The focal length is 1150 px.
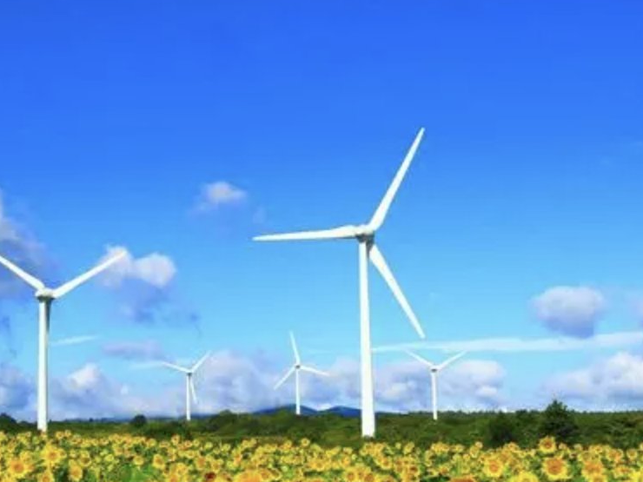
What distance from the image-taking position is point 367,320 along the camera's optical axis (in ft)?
159

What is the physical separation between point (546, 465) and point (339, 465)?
5.89m

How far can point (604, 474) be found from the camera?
12146 mm

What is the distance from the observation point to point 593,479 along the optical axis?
11.4 m

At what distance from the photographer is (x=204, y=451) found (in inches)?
1098

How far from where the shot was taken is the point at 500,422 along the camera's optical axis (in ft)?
126

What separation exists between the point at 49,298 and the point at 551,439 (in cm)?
4054

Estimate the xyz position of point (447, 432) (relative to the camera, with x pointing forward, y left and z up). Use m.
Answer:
(41.19, -4.57, -6.93)

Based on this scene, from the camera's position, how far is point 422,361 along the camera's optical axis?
78.4 metres

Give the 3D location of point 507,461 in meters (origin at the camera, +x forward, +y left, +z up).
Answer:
(17.82, -2.92, -3.47)

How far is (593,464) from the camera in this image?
13.3 meters

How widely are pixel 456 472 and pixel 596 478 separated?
4.21 meters

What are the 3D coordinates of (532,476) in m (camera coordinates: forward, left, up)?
(11.11, -2.06, -2.31)

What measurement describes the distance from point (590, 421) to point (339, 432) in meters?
10.1

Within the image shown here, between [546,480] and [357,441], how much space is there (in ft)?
89.1

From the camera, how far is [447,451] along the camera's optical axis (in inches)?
1097

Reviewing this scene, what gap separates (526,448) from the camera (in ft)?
107
